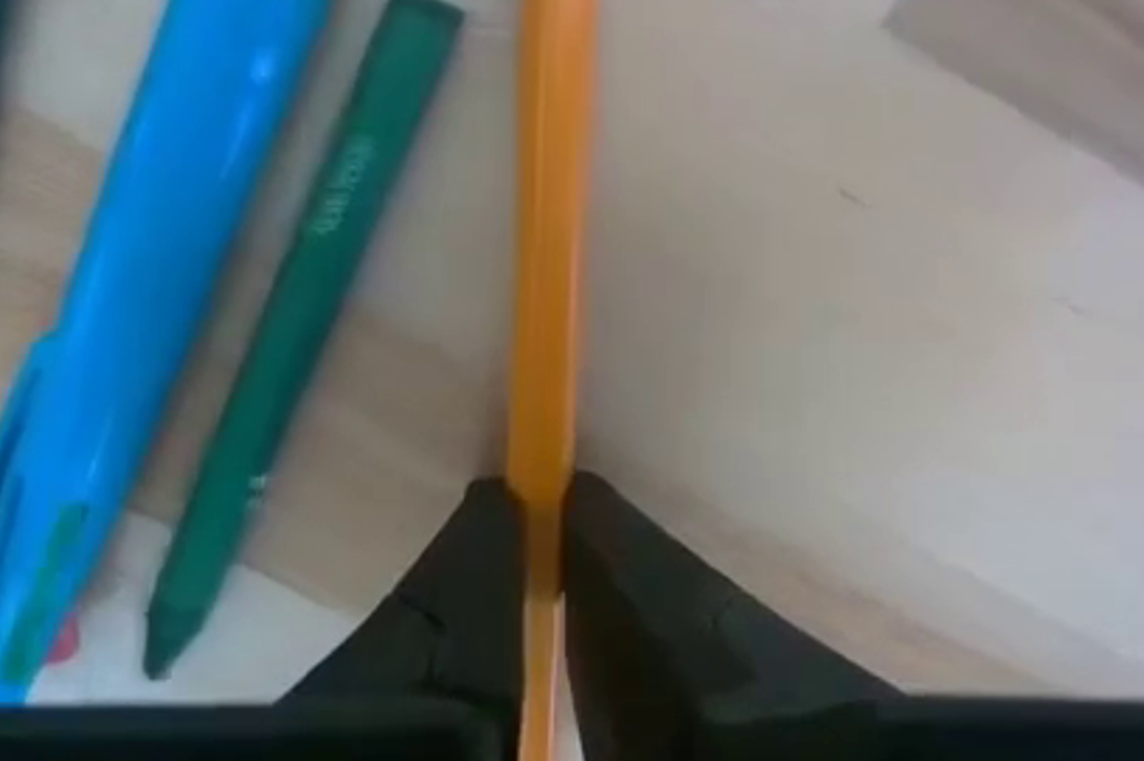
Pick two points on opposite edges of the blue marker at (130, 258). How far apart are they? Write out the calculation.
True size ≈ 1.4 cm
Endpoints: (85, 240), (208, 289)
Apparent size = √((208 - 85)² + (289 - 240)²) = 132 px
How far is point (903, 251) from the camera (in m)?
0.104
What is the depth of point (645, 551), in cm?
8.5
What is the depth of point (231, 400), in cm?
10.7
